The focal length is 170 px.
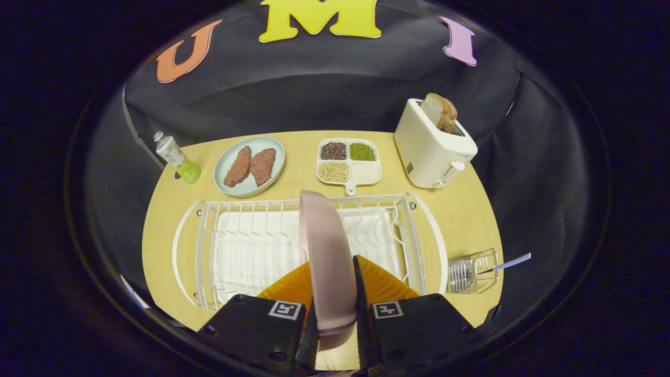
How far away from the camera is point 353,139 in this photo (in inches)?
19.66

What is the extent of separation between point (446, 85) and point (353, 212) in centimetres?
61.3

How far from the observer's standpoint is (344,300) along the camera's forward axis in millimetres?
76

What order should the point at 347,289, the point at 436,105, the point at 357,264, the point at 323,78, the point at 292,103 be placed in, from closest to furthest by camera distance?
the point at 347,289
the point at 357,264
the point at 436,105
the point at 323,78
the point at 292,103

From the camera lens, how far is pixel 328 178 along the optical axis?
399 mm

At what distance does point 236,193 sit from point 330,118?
41.3 cm

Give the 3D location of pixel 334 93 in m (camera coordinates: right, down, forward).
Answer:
(-0.018, -0.359, 0.444)

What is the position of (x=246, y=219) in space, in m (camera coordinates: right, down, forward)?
(-0.206, 0.068, 0.328)

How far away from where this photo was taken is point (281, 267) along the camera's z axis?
0.278 m

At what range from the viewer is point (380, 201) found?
37.4 centimetres

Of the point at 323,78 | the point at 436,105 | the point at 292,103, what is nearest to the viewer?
the point at 436,105

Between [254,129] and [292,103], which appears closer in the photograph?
[292,103]

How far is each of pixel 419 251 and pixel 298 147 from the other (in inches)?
17.10

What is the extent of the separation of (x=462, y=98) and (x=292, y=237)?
796mm

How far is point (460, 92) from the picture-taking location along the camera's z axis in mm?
398

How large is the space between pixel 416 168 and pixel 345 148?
21.1 cm

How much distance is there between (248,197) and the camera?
1.205 ft

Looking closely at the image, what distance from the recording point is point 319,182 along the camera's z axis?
0.402m

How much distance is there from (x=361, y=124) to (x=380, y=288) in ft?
1.983

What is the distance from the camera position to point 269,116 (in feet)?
1.608

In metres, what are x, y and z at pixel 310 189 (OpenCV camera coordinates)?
(-0.068, -0.009, 0.389)

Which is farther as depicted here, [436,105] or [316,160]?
[316,160]

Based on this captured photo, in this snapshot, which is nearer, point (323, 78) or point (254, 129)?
point (323, 78)
